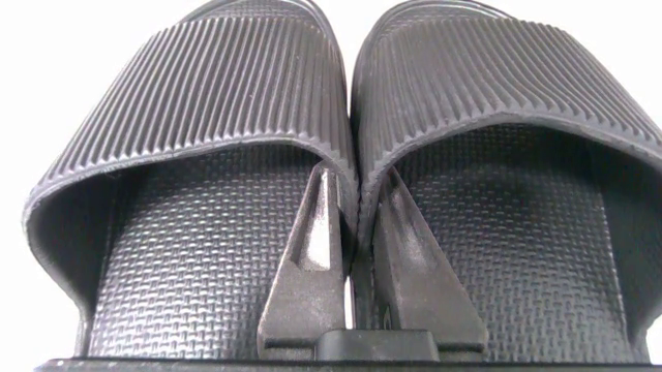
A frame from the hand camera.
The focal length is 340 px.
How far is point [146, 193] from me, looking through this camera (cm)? 12.3 cm
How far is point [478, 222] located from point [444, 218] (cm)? 1.4 cm
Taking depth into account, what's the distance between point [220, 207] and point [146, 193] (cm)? 2.7 cm
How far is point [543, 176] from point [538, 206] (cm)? 1.3 cm
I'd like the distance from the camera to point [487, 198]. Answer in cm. 13.4 cm
